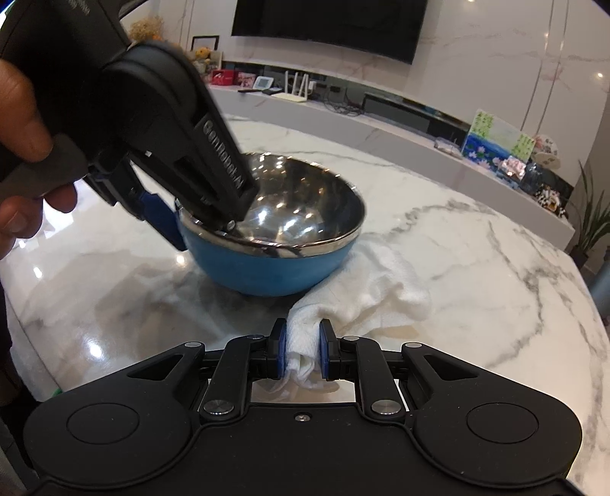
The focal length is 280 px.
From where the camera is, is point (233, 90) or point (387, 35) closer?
point (387, 35)

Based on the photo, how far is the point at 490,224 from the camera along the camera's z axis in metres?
0.408

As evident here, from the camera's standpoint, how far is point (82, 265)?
0.609 feet

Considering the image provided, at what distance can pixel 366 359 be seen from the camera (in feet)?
0.262

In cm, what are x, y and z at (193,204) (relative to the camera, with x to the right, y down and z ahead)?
(-5.3, -2.5, 12.9)

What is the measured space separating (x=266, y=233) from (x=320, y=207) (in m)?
0.042

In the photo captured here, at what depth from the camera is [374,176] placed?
1.445 feet

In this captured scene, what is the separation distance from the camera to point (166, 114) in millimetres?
75

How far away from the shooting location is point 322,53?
4.580 ft

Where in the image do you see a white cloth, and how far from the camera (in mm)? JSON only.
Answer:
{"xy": [365, 289], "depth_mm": 156}

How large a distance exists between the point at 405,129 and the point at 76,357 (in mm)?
1691

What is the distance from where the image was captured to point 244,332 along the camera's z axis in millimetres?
178

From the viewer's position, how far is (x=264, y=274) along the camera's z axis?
0.146 m

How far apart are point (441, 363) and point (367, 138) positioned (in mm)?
1446

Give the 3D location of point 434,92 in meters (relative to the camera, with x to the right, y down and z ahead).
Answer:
(0.719, -0.900, 1.262)

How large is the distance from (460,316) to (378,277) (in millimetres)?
124

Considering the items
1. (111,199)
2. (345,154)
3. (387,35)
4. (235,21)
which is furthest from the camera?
(235,21)

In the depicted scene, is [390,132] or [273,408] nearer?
[273,408]

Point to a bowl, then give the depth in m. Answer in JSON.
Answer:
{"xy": [266, 263], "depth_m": 0.140}
